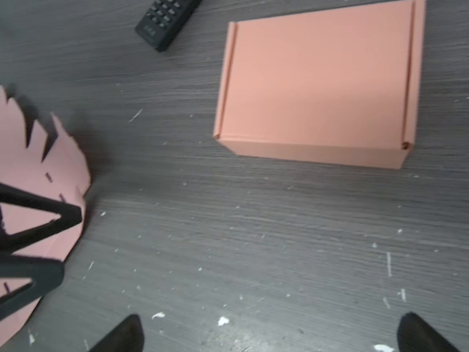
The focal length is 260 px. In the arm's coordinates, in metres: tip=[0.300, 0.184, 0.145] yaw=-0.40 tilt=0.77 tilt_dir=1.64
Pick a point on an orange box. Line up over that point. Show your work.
Orange box: pixel (322, 72)
Where the gripper would land: (335, 274)
Gap right in the image ~ 0.005 m (measured in the arm's xy plane; from this camera angle, the point appears left of the landing spot)
Gap up in the image ~ 0.142 m
Image right, in the arm's axes = (cos(yaw), sin(yaw)) = (cos(-0.40), sin(-0.40)) = (0.921, -0.389)
Image up, in the arm's axes = (-sin(yaw), cos(yaw)) = (0.389, 0.921)
Move = gap right * image right + gap up * image up = 0.005 * (0.921, -0.389) + 0.142 * (0.389, 0.921) = (0.060, 0.129) m
Goal = tip + move = (0.300, 0.184) + (0.060, 0.129) = (0.360, 0.313) m
Distance to move = sqrt(0.060**2 + 0.129**2) = 0.142 m
Lined up before moving (within 0.02 m)? 0.142 >= 0.02, so no
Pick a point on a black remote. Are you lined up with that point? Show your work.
Black remote: pixel (168, 13)
Where the gripper would land: (335, 274)
Gap right in the image ~ -0.168 m
Gap up in the image ~ 0.258 m
Image right, in the arm's axes = (cos(yaw), sin(yaw)) = (cos(-0.40), sin(-0.40)) = (0.921, -0.389)
Image up, in the arm's axes = (-sin(yaw), cos(yaw)) = (0.389, 0.921)
Move = gap right * image right + gap up * image up = -0.168 * (0.921, -0.389) + 0.258 * (0.389, 0.921) = (-0.054, 0.303) m
Goal = tip + move = (0.300, 0.184) + (-0.054, 0.303) = (0.246, 0.487) m
Distance to move = sqrt((-0.054)**2 + 0.303**2) = 0.308 m
Lined up (within 0.02 m)? 0.308 >= 0.02, so no
